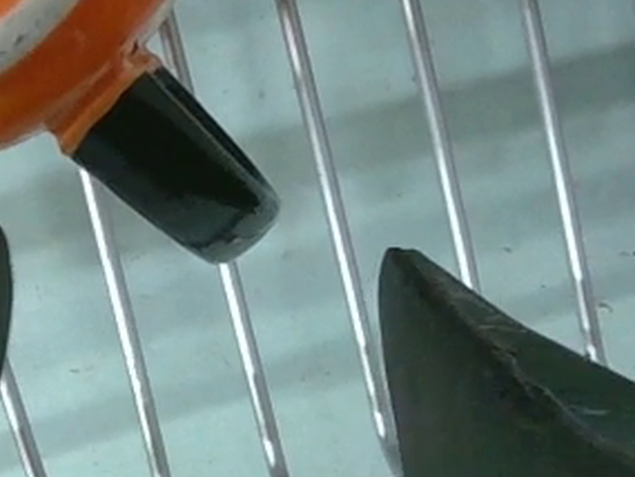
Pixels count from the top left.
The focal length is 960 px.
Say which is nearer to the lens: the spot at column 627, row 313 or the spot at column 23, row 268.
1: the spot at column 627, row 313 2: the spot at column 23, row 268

2

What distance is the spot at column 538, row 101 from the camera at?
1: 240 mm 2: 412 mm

1

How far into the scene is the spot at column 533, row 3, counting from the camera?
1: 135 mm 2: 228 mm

2

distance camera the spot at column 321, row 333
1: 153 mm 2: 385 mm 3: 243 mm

3

